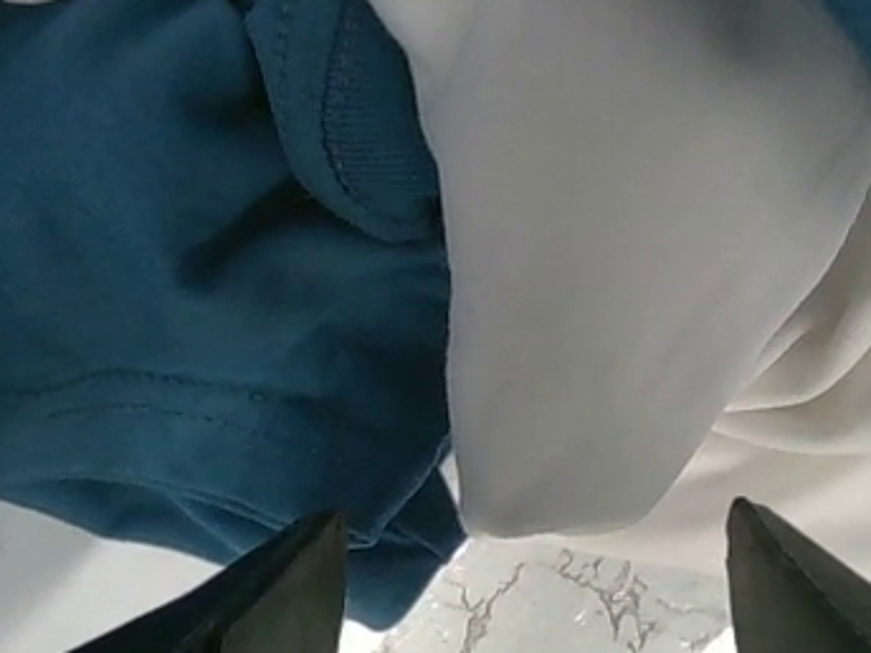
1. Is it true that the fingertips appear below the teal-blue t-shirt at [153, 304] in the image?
Yep
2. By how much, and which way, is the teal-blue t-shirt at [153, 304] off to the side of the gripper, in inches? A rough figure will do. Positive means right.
-2
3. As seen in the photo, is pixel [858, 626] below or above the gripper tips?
Below
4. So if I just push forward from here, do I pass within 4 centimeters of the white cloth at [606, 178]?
Nope
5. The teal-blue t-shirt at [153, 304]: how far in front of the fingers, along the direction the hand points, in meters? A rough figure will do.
0.01
